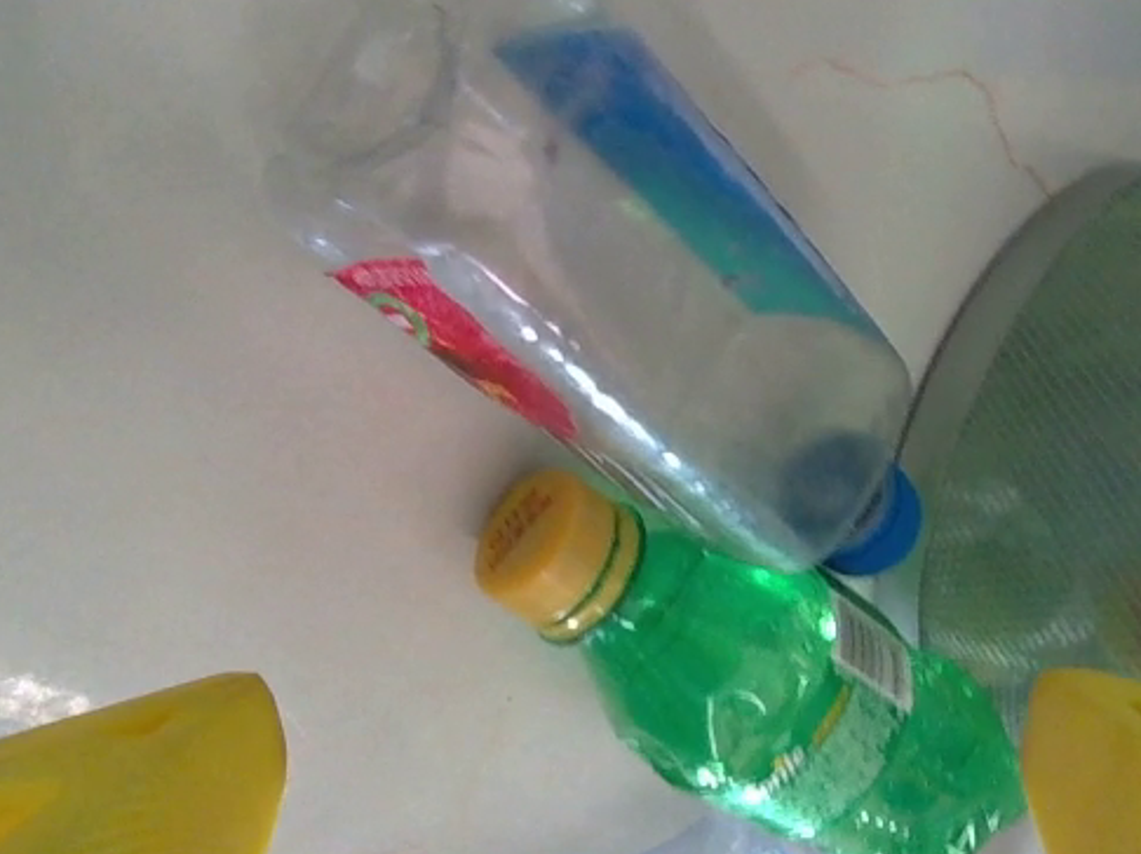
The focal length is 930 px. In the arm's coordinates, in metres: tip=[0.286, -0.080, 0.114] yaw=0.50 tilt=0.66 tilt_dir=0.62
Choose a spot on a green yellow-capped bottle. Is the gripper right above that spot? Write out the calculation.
Green yellow-capped bottle: pixel (787, 683)
Going straight down, the gripper lands at: (313, 416)
Error right in the image: about 0.071 m
Error up in the image: about -0.063 m
Image right, in the arm's axes = (cos(yaw), sin(yaw)) = (cos(0.50), sin(0.50)) = (0.878, 0.479)
Image up, in the arm's axes = (-sin(yaw), cos(yaw)) = (-0.479, 0.878)
Move = error right * image right + error up * image up = 0.071 * (0.878, 0.479) + (-0.063) * (-0.479, 0.878) = (0.093, -0.021) m
New position = tip + move = (0.286, -0.080) + (0.093, -0.021) = (0.379, -0.101) m
Distance to move = sqrt(0.093^2 + (-0.021)^2) = 0.095 m
Lined up (within 0.02 m)? 0.095 >= 0.02, so no
